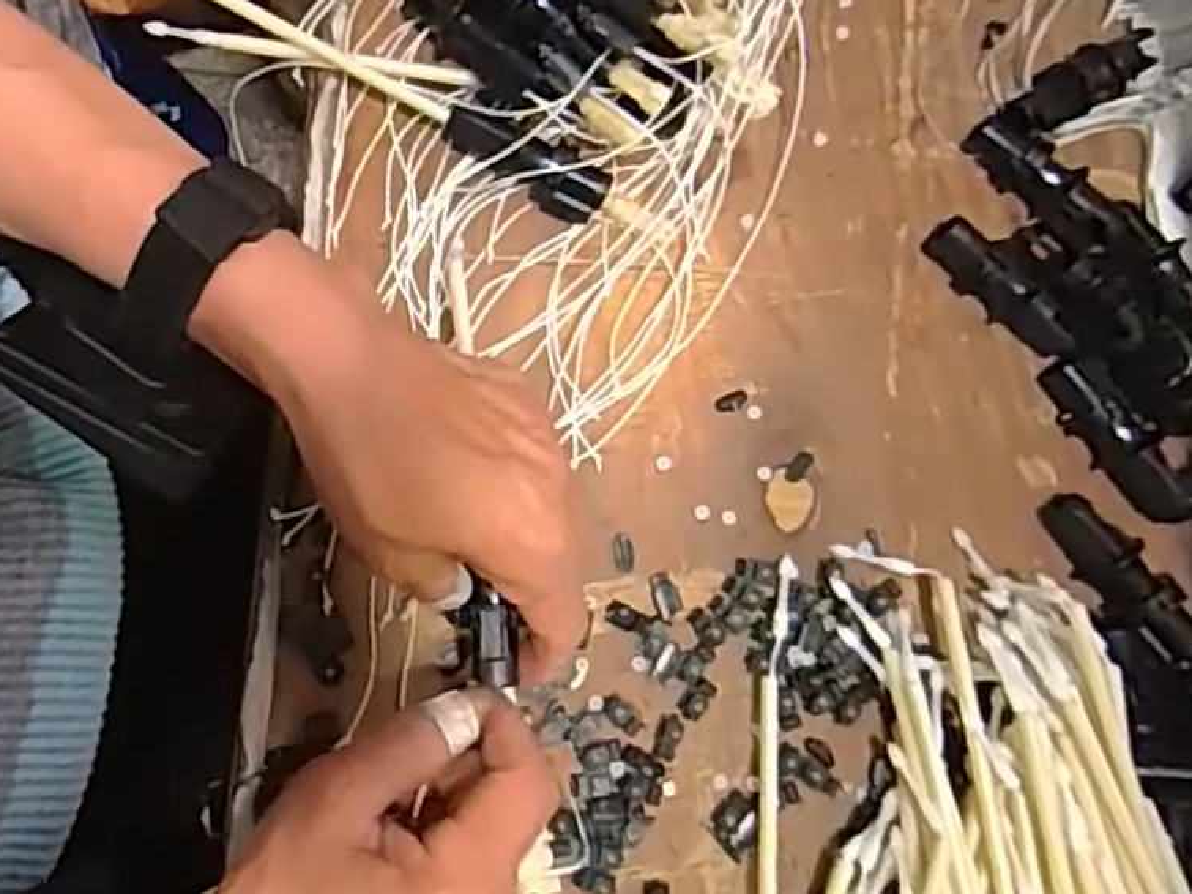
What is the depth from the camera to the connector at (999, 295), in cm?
42.8
